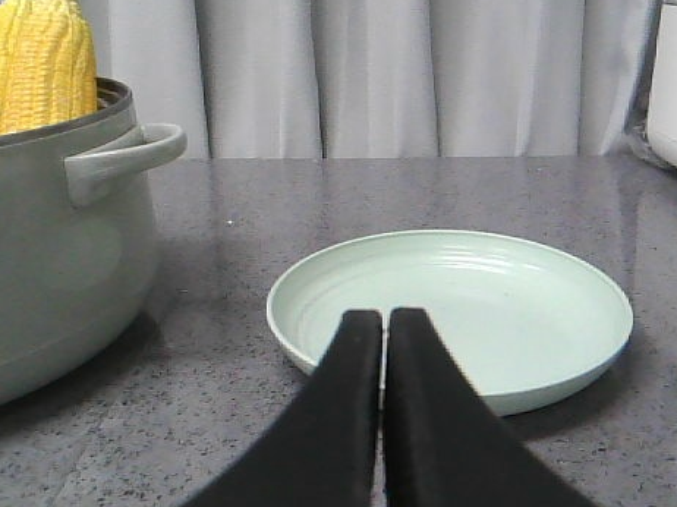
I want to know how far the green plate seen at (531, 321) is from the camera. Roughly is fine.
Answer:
About 418mm.
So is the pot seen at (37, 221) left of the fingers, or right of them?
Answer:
Left.
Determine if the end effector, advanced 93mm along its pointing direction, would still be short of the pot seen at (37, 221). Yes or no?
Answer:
Yes.
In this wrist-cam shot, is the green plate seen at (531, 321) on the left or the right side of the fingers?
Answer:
Right.
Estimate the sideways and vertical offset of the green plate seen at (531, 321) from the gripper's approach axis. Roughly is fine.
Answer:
Right 87mm, down 155mm.
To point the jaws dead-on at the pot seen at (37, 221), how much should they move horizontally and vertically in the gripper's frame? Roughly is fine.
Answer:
Left 153mm, down 63mm.
